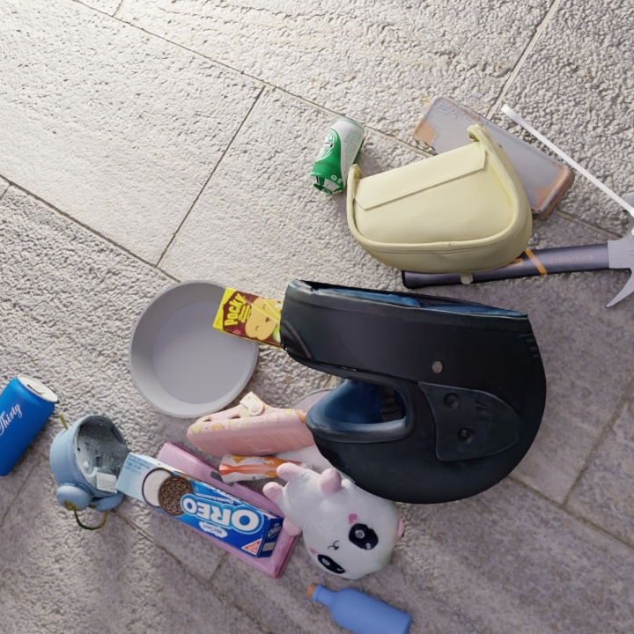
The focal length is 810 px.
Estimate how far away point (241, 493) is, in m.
1.08
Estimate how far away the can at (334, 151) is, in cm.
115.5
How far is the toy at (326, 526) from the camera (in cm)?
99.5
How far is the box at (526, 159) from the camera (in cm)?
106.9
